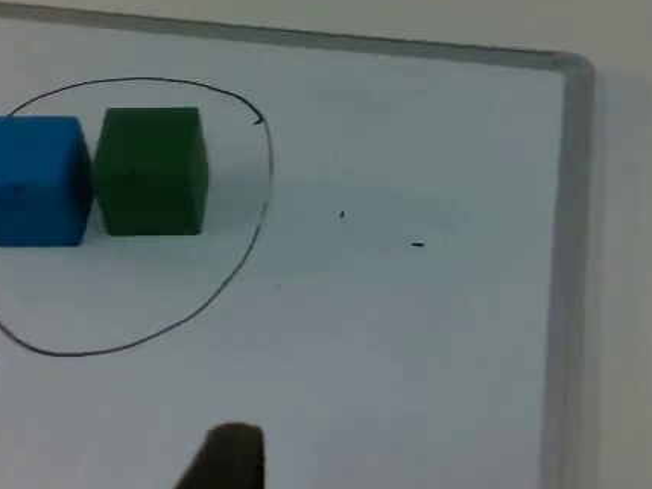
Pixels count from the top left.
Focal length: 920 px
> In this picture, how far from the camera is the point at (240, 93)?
It's about 57.5 centimetres away.
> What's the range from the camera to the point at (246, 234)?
Around 49.7 centimetres.
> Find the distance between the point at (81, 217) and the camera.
Somewhere near 49.0 centimetres.
